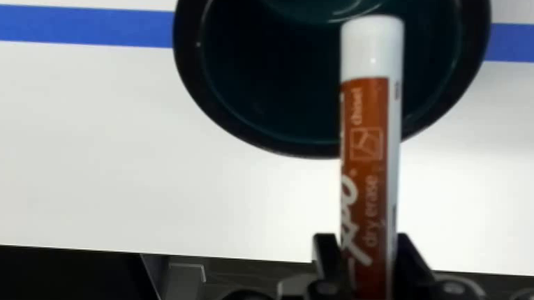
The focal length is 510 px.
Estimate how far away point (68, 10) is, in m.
0.272
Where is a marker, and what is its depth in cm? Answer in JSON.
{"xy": [371, 36], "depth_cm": 14.1}
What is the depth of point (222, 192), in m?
0.395
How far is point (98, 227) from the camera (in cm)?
45.2
